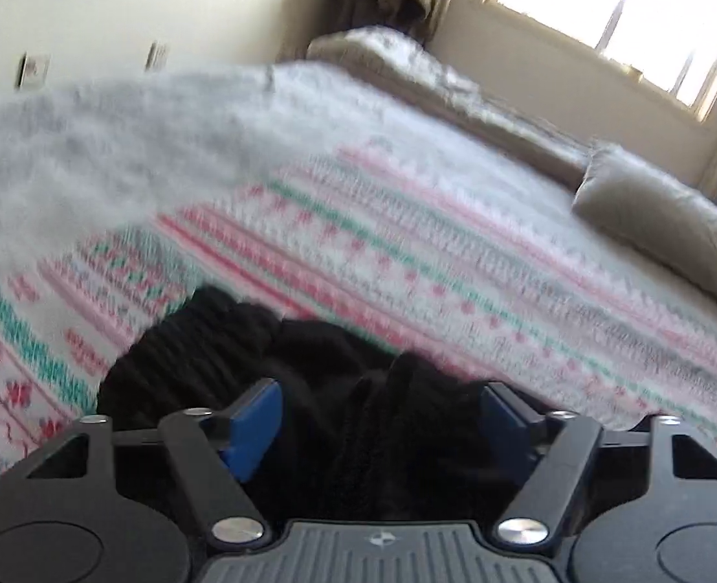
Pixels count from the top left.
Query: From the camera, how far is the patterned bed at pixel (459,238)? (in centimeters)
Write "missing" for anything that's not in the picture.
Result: 54.0 cm
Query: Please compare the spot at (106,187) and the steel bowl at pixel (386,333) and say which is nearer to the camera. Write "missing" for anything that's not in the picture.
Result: missing
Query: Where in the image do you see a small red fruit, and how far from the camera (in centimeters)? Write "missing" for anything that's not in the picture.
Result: missing
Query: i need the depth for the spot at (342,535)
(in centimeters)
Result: 6.1 cm
